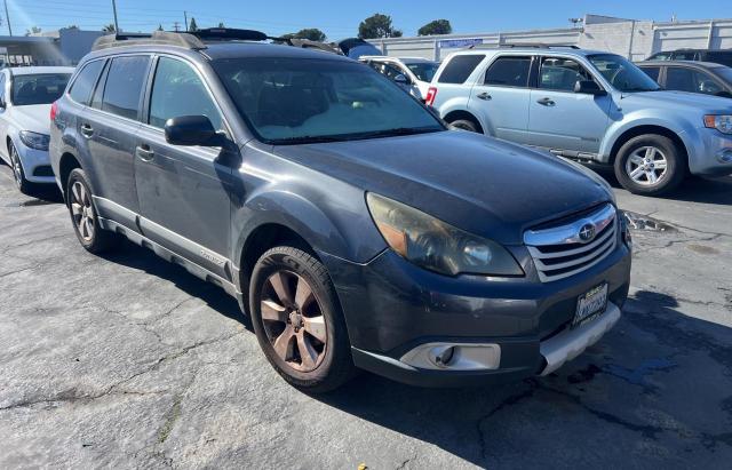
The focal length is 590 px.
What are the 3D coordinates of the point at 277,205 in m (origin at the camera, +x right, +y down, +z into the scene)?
(-0.44, -0.15, 2.95)

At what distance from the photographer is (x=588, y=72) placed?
7930 mm

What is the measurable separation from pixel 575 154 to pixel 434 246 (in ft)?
20.6

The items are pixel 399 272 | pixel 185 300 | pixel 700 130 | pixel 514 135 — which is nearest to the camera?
pixel 399 272

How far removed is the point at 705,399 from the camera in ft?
10.0

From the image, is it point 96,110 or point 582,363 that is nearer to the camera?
point 582,363

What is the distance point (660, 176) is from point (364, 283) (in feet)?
20.7

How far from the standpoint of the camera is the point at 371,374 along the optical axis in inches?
130

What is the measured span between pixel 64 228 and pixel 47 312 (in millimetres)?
2388

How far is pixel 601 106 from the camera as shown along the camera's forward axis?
774 centimetres

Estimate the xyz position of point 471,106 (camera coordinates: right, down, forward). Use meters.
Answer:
(1.60, -1.93, 8.87)

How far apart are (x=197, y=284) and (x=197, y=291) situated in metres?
0.15

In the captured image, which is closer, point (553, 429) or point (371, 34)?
point (553, 429)

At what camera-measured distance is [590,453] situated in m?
2.64

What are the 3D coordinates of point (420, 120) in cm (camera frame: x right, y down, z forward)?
(38, -80, 412)

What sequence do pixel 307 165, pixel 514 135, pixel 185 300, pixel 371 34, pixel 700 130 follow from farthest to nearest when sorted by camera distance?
pixel 371 34
pixel 514 135
pixel 700 130
pixel 185 300
pixel 307 165

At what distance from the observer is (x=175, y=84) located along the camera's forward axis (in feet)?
12.8

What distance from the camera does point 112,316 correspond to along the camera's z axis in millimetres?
4105

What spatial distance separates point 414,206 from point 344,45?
44.8 ft

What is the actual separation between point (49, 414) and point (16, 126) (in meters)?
6.06

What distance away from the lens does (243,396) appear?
123 inches

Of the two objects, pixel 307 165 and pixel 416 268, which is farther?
pixel 307 165

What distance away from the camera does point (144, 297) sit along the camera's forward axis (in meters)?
4.41
